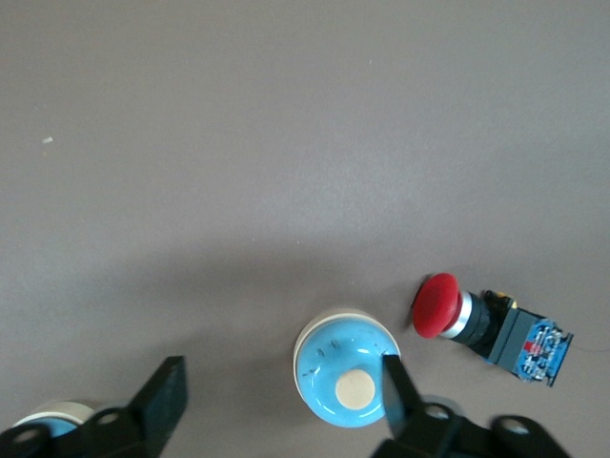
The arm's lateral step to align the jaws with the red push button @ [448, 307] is 8.5 cm to the right.
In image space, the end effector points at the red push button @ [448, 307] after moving up.
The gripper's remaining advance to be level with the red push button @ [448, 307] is 2.9 cm.
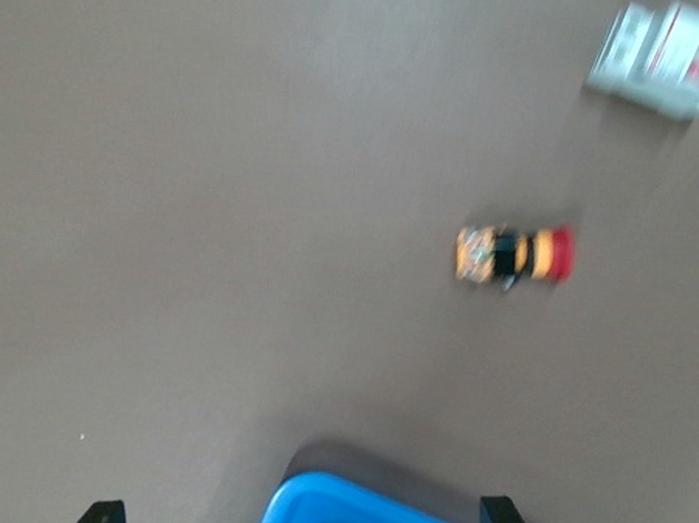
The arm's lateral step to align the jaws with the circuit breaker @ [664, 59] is 20.2 cm to the right.
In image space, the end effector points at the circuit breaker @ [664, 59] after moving up.
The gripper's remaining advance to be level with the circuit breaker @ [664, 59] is 20.6 cm.
